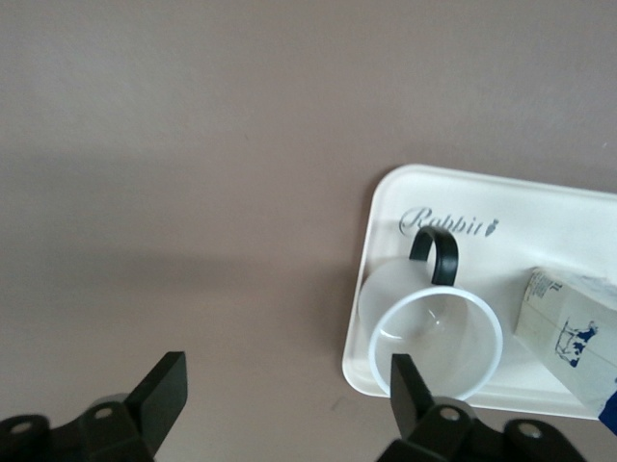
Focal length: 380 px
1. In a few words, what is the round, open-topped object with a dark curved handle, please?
A cup
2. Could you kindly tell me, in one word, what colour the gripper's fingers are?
Black
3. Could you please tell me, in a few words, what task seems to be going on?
Handling items on a tray
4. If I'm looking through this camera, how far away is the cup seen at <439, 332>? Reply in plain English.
33.7 cm.
